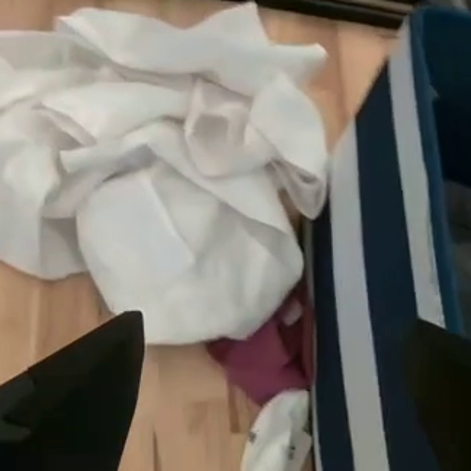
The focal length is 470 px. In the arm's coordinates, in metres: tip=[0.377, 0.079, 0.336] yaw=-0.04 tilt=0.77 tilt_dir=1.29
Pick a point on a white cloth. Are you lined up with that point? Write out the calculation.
White cloth: pixel (109, 135)
Going straight down, the gripper lands at: (155, 413)
Error right in the image ≈ -0.059 m
Error up in the image ≈ 0.214 m
Image right, in the arm's axes = (cos(yaw), sin(yaw)) = (cos(-0.04), sin(-0.04)) = (0.999, -0.040)
Image up, in the arm's axes = (-sin(yaw), cos(yaw)) = (0.040, 0.999)
Move = error right · image right + error up · image up = -0.059 · (0.999, -0.040) + 0.214 · (0.040, 0.999) = (-0.050, 0.216) m
New position = tip + move = (0.377, 0.079) + (-0.050, 0.216) = (0.327, 0.295) m
Distance to move = √((-0.050)² + 0.216²) = 0.222 m
Lined up (within 0.02 m)? 0.222 ≥ 0.02, so no
